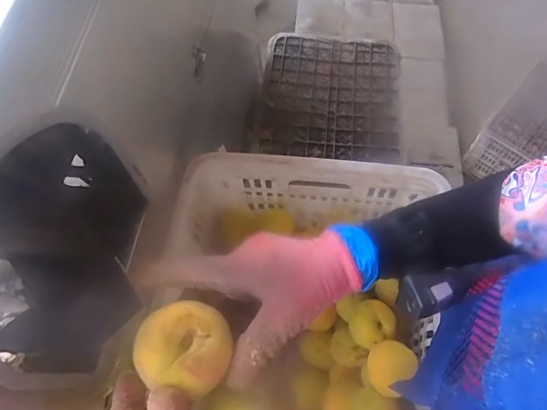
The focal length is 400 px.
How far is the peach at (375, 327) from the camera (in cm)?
54.9
